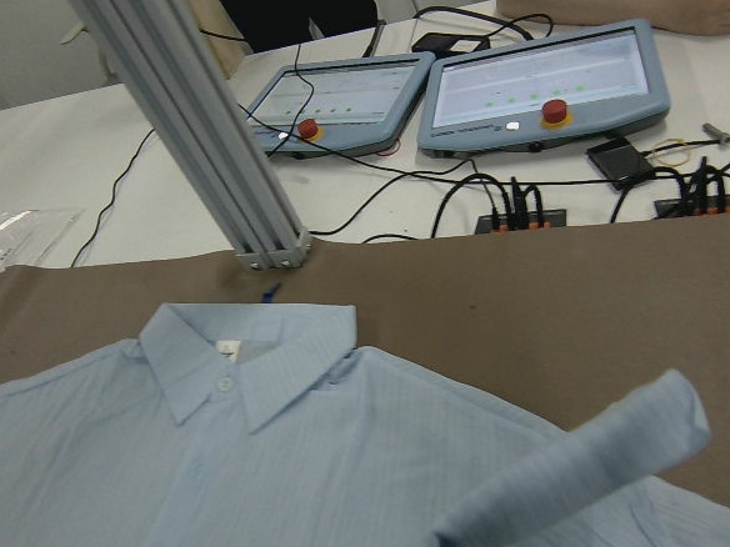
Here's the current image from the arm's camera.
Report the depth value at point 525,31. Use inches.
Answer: 34.8 in
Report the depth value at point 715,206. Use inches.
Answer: 21.2 in
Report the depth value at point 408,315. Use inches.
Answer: 18.1 in
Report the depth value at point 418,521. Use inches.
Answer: 13.7 in
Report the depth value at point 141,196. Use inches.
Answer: 37.1 in
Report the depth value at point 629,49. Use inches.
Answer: 29.0 in
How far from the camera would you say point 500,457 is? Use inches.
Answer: 14.1 in
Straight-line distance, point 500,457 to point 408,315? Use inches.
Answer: 5.5 in
